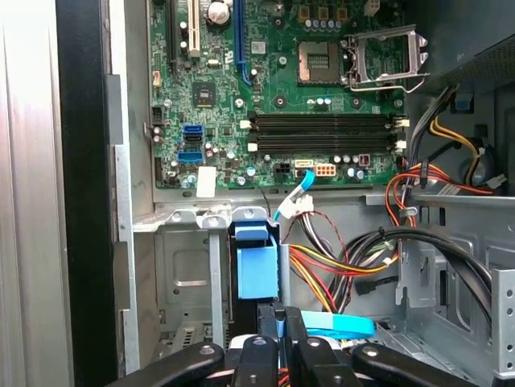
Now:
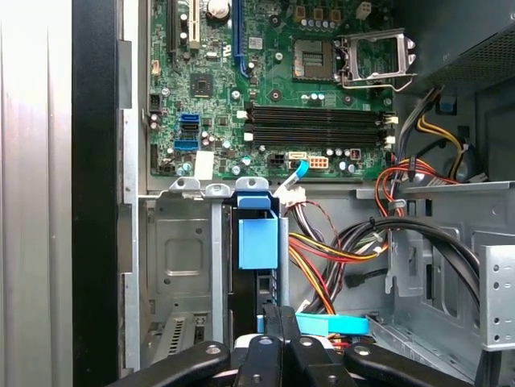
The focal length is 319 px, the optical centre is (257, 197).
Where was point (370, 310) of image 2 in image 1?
[382, 317]
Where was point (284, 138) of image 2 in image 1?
[290, 146]
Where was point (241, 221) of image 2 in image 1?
[239, 251]
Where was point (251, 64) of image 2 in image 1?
[254, 71]
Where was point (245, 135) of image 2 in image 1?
[249, 145]
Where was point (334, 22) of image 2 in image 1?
[340, 21]
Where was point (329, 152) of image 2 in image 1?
[337, 159]
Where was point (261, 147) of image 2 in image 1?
[266, 157]
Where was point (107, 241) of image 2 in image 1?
[103, 280]
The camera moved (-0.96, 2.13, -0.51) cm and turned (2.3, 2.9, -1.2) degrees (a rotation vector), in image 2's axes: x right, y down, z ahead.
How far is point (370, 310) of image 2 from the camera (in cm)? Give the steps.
Match in image 1: (382, 317)
Lens distortion: small
Without the rotation = (382, 317) rotated by (-2.3, -2.9, 1.2) degrees = (363, 332)
Shift in y = 332 − 310 = 22 px
Pixels from centre = 332 − 197 = 135 px
Depth = (focal length × move down − pixels from centre × move ahead) / shift = (319 × 2.13 − 135 × (-0.51)) / 22 = (679.47 − (-68.85)) / 22 = 748.32 / 22 = 34.0 cm
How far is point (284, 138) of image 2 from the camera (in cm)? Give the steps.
Match in image 1: (290, 146)
Lens distortion: small
Without the rotation = (290, 146) rotated by (-2.3, -2.9, 1.2) degrees = (275, 160)
Shift in y = 160 − 138 = 22 px
Pixels from centre = 160 − 197 = -37 px
Depth = (focal length × move down − pixels from centre × move ahead) / shift = (319 × 2.13 − (-37) × (-0.51)) / 22 = (679.47 − 18.87) / 22 = 660.6 / 22 = 30.0 cm
